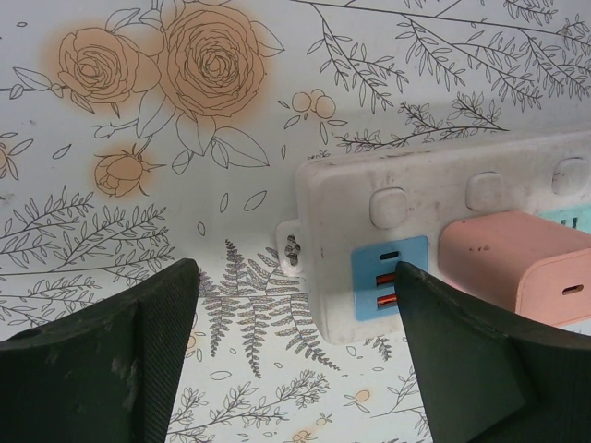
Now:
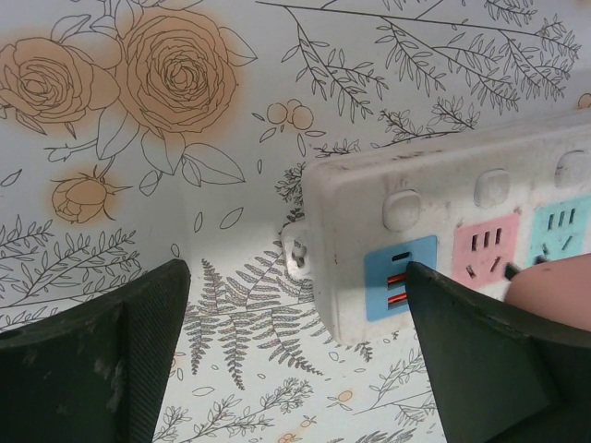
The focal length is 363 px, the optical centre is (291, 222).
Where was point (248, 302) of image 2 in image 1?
[268, 286]
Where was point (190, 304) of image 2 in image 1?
[212, 283]
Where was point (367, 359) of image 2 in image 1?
[386, 358]
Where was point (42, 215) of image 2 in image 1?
[84, 187]
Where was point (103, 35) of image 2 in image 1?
[150, 26]
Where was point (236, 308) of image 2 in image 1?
[256, 292]
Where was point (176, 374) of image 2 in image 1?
[196, 354]
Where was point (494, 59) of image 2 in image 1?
[515, 57]
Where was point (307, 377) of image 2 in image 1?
[323, 370]
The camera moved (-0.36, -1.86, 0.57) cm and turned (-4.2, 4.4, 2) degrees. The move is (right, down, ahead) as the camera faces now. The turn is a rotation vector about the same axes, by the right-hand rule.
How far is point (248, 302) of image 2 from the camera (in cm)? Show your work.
Match in image 1: (268, 286)
Lens distortion: small
With the camera's turn undone = (268, 286) rotated by (4.2, -4.4, -2) degrees = (242, 260)
Shift in y = 260 − 302 = -42 px
Pixels from centre = 260 − 222 = 38 px
Depth = (focal length × move down − pixels from centre × move ahead) ÷ shift = (363 × (-1.86) − 38 × 0.57) ÷ (-42) = (-675.18 − 21.66) ÷ (-42) = -696.84 ÷ (-42) = 16.6 cm
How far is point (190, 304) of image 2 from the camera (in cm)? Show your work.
Match in image 1: (212, 283)
Lens distortion: small
With the camera's turn undone = (212, 283) rotated by (4.2, -4.4, -2) degrees = (185, 260)
Shift in y = 260 − 304 = -44 px
Pixels from centre = 260 − 222 = 38 px
Depth = (focal length × move down − pixels from centre × move ahead) ÷ shift = (363 × (-1.86) − 38 × 0.57) ÷ (-44) = (-675.18 − 21.66) ÷ (-44) = -696.84 ÷ (-44) = 15.8 cm
